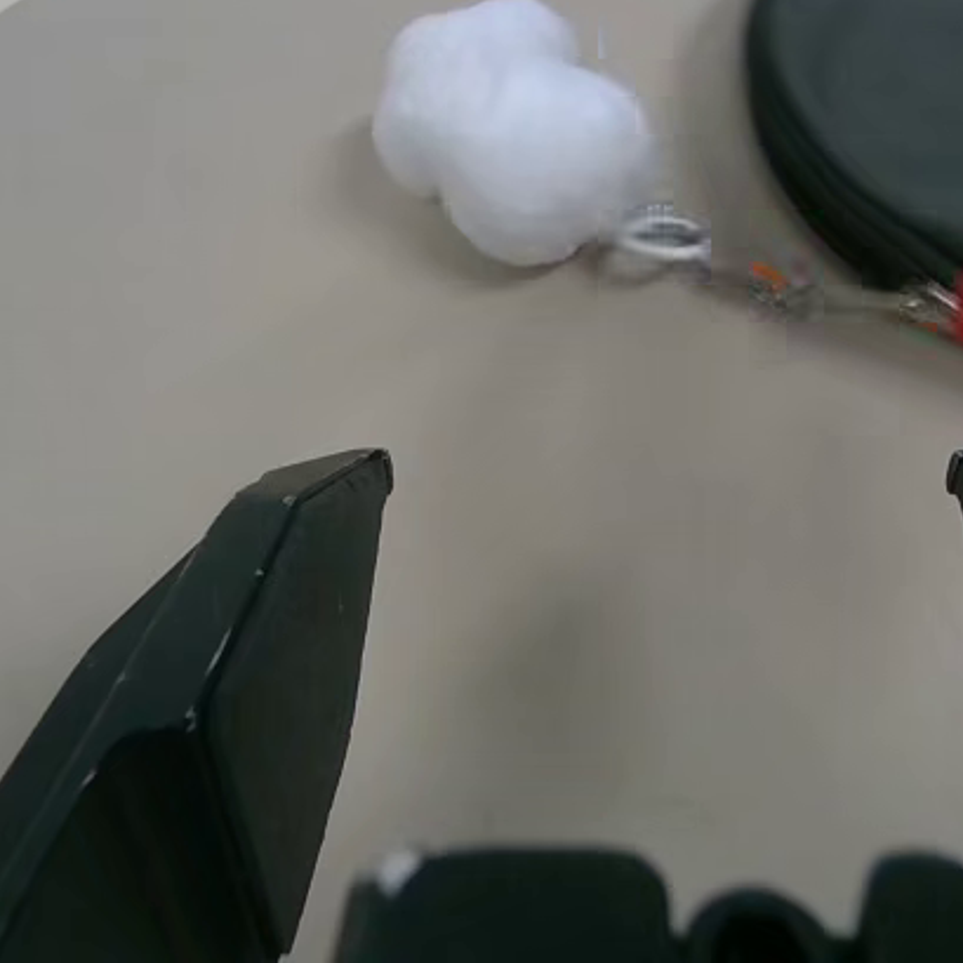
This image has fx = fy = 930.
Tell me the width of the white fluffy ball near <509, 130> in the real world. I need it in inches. 1.6
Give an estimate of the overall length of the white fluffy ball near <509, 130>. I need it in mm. 57
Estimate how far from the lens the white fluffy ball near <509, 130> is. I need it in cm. 17.2
